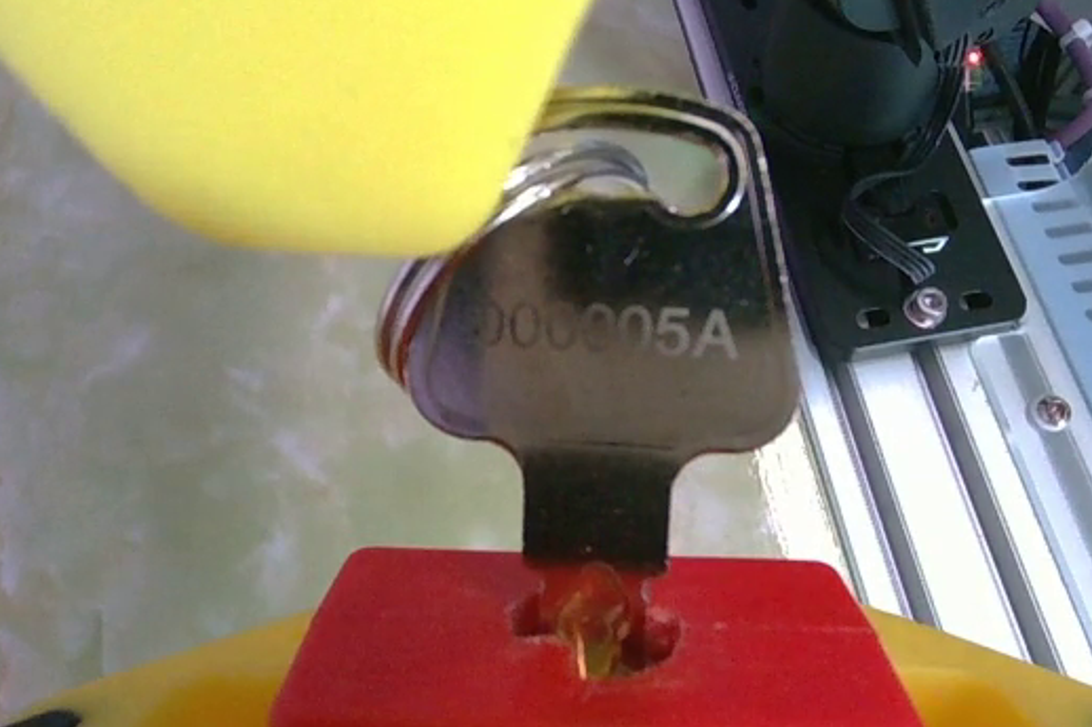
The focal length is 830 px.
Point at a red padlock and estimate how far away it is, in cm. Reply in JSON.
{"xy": [593, 688], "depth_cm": 5.3}
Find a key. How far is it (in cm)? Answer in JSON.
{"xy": [603, 371], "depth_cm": 6.1}
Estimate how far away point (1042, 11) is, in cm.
32.2
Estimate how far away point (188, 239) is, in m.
0.29
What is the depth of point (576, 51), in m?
0.33
